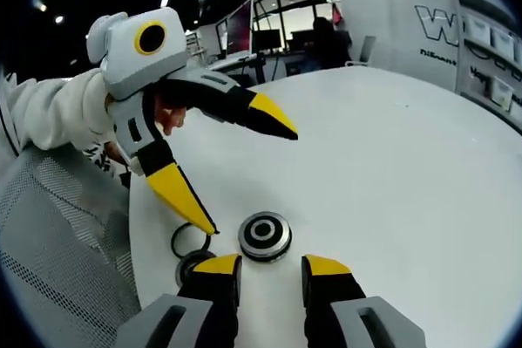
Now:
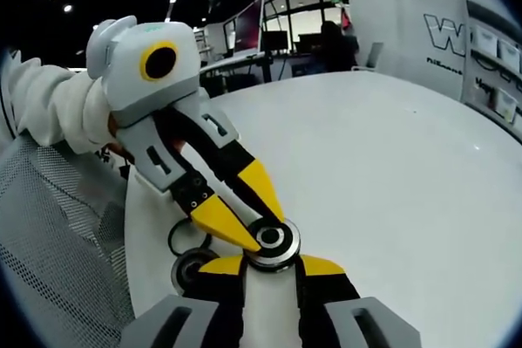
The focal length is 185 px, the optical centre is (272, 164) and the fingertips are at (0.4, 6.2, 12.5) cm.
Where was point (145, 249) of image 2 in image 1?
[151, 253]
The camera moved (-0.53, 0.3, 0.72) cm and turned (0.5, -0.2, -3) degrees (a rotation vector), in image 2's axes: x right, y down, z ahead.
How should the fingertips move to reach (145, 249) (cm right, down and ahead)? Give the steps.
In image 1: (151, 253)
Lens distortion: too large to triangulate
Depth by eye ≈ 13.4 cm
Right of the camera ≈ -12.2 cm
Down from the camera ≈ 8.2 cm
Offset = (right, down, depth) - fingertips = (-12.2, 8.2, 13.4) - (0.4, 6.2, 12.5) = (-12.6, 2.0, 0.9) cm
Between the fingers? no
